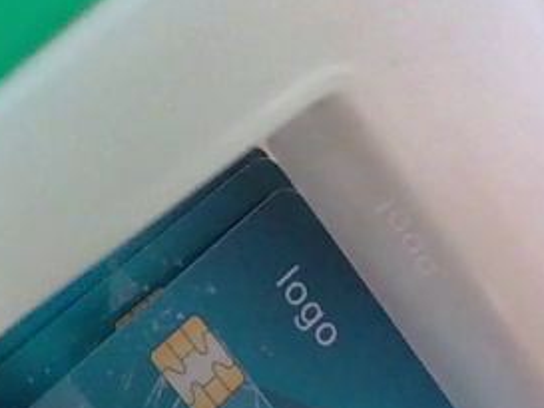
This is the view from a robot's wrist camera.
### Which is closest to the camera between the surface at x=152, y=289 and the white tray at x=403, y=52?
Looks like the white tray at x=403, y=52.

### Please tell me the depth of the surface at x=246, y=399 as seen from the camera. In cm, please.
9.2 cm, roughly.

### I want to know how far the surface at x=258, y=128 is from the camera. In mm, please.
Roughly 41 mm from the viewpoint.

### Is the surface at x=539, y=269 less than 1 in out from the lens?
No

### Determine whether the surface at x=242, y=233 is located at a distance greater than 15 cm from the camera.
No

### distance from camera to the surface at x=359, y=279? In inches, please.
Somewhere near 3.7 in.

